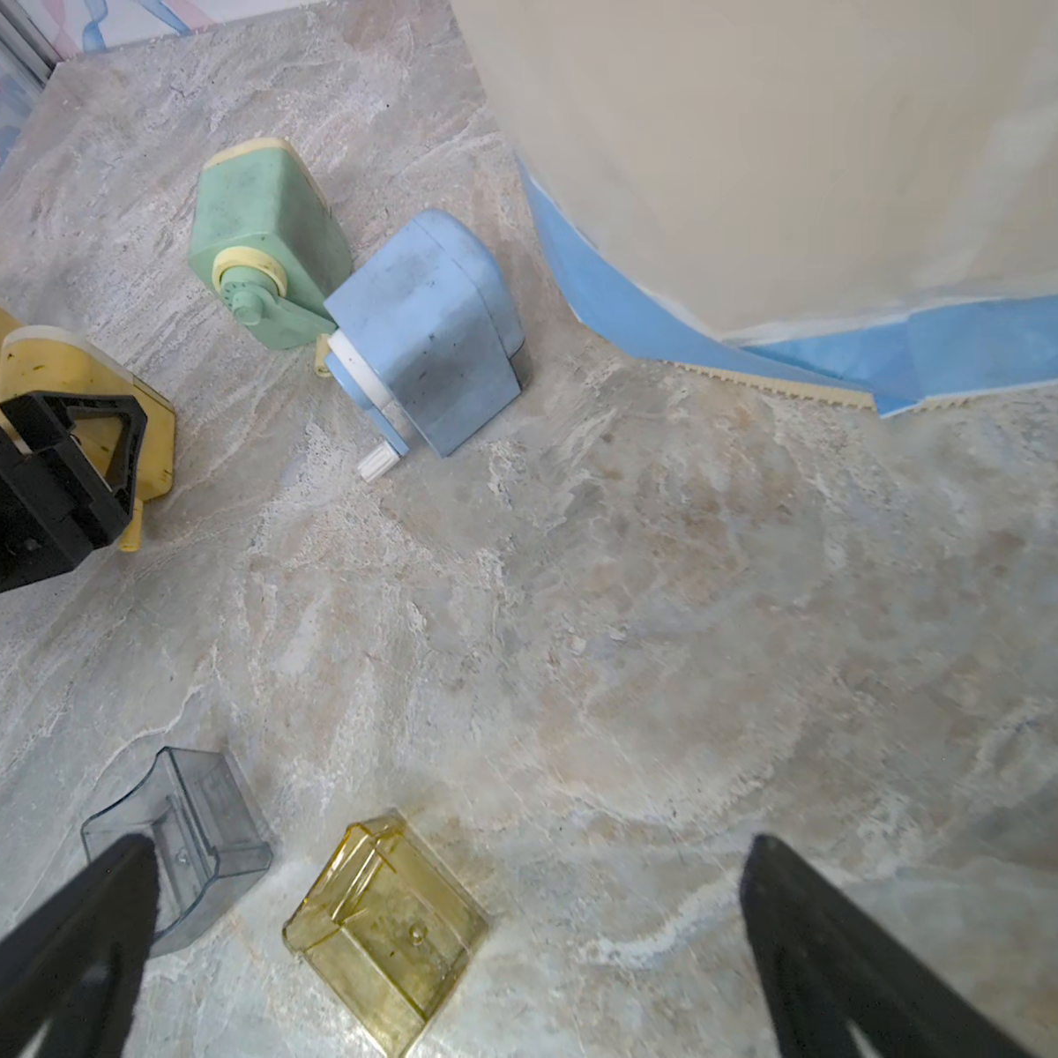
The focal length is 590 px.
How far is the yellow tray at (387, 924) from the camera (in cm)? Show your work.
Real size ≈ 6.7 cm
Opposite edges: (327, 863), (449, 995)
Size in the image = √((449 - 327)² + (995 - 863)²) = 180 px
Distance = focal length × real size / size in the image = 590 × 6.7 / 180 = 22.0 cm
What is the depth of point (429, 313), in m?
0.232
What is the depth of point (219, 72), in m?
0.492
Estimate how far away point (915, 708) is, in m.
0.208
